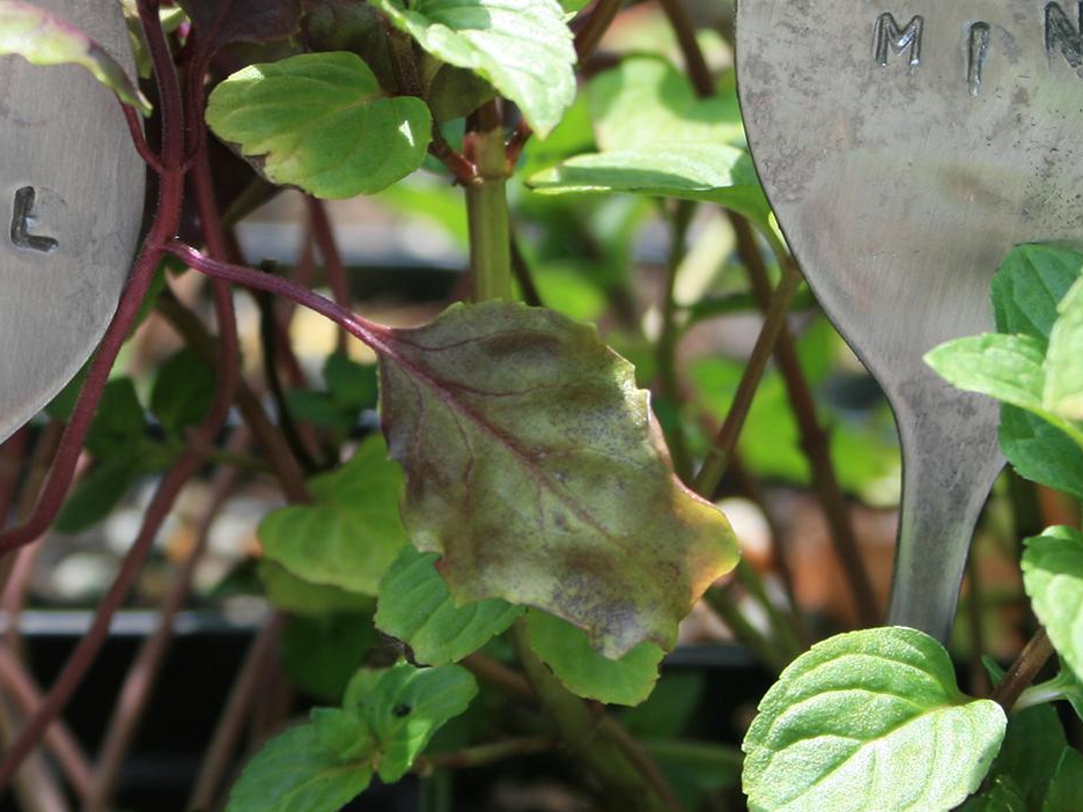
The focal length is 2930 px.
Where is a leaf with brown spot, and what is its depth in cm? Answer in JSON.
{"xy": [544, 475], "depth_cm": 23.0}
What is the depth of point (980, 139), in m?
0.235
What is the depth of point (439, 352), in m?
0.236
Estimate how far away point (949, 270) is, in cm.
23.8
